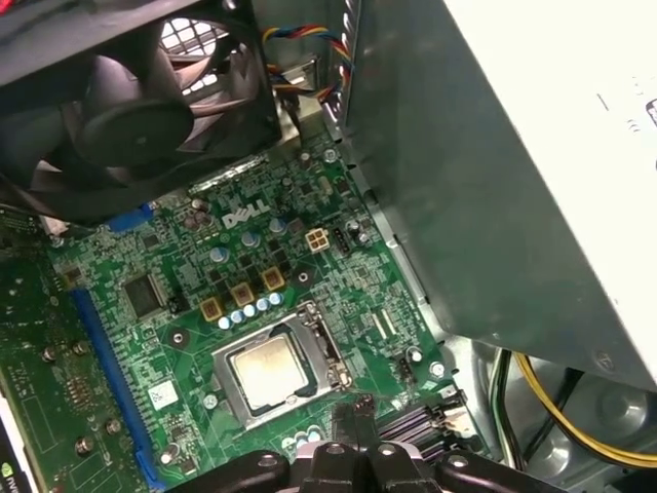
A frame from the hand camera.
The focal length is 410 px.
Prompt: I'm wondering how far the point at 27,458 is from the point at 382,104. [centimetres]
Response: Approximately 18.5 cm

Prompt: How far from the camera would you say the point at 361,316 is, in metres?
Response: Approximately 0.223 m

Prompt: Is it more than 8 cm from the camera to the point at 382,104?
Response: Yep

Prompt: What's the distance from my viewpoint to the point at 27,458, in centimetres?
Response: Approximately 14.4 cm

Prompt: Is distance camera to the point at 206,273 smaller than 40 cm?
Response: Yep

